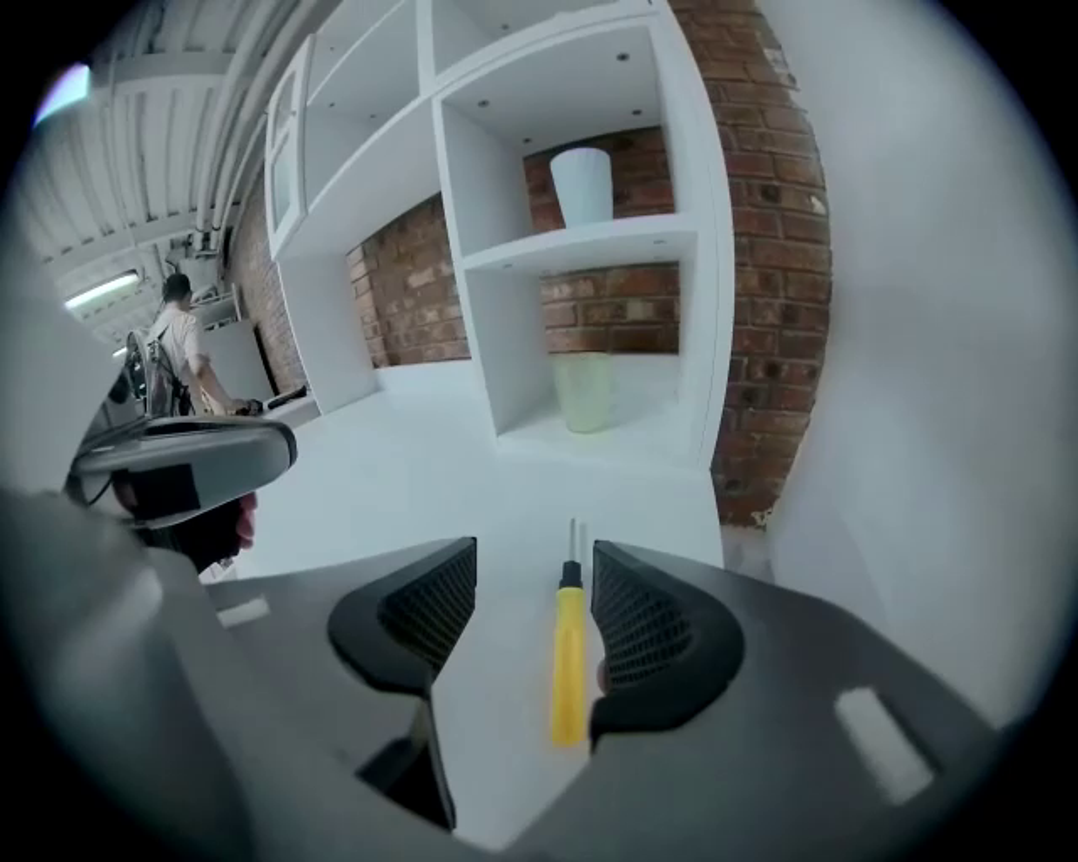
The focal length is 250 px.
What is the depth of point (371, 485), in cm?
34.2
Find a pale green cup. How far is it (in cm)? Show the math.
Pixel: (585, 393)
Edges: (583, 354), (583, 433)
Size in the image = 433 - 354 = 79 px
Physical size: about 10.7 cm
Distance = focal length * physical size / size in the image = 250 * 10.7 / 79 = 33.9 cm
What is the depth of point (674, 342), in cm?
49.9
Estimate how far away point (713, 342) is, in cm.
21.2
